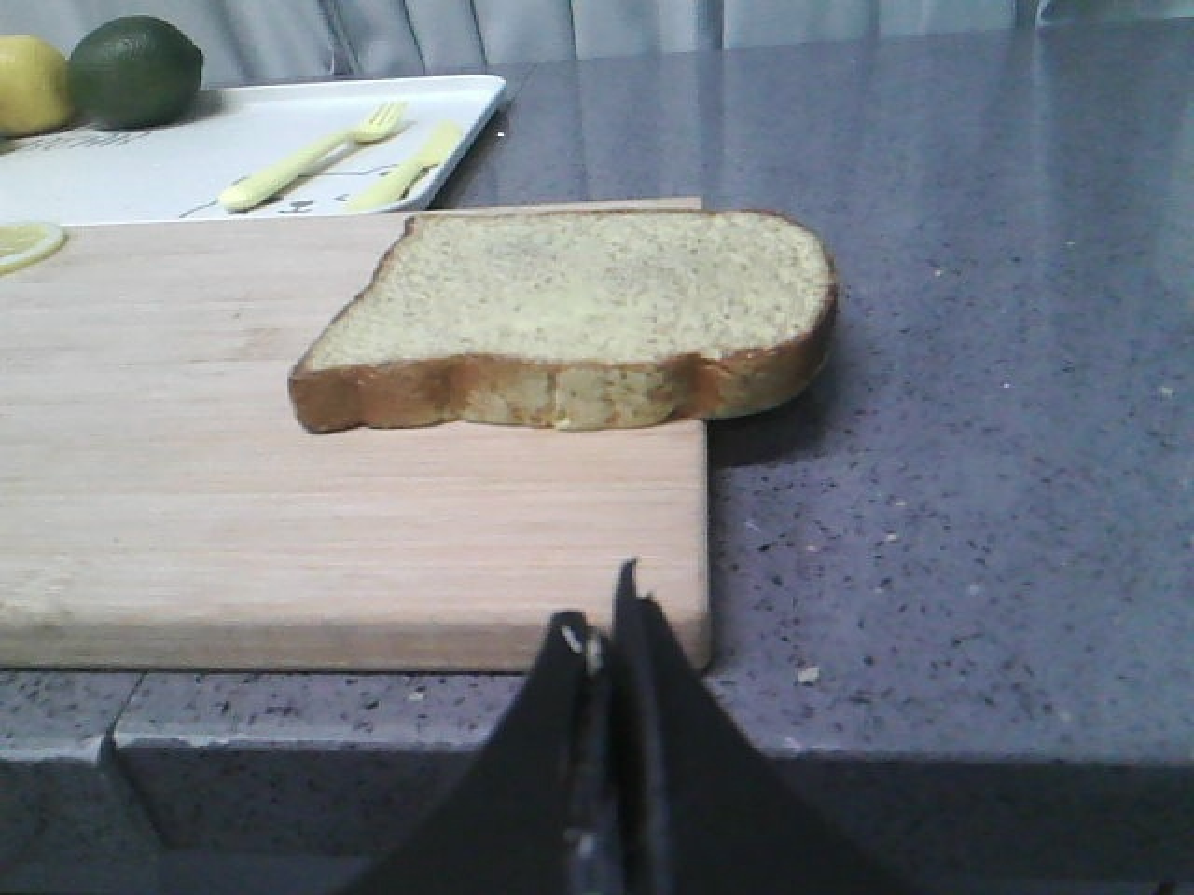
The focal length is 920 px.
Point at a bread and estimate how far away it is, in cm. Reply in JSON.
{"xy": [581, 308], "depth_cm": 25.9}
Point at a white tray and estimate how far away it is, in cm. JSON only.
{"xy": [170, 151], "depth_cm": 55.6}
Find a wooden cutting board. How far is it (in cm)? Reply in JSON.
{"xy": [282, 485], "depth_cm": 22.7}
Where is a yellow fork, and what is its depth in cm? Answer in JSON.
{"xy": [308, 157], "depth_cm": 49.0}
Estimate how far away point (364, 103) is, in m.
0.622
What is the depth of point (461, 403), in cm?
24.2
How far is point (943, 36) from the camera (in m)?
0.679
